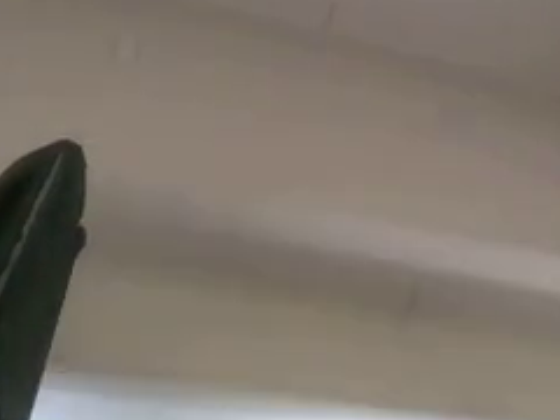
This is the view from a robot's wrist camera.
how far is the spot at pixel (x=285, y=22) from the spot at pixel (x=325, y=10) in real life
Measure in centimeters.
1.5 centimeters
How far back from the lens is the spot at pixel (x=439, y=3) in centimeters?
27.7 centimeters
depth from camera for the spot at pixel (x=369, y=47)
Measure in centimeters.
28.4 centimeters
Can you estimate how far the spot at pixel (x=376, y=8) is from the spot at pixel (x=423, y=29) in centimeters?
2.0 centimeters
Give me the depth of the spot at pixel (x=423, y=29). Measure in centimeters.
28.2 centimeters
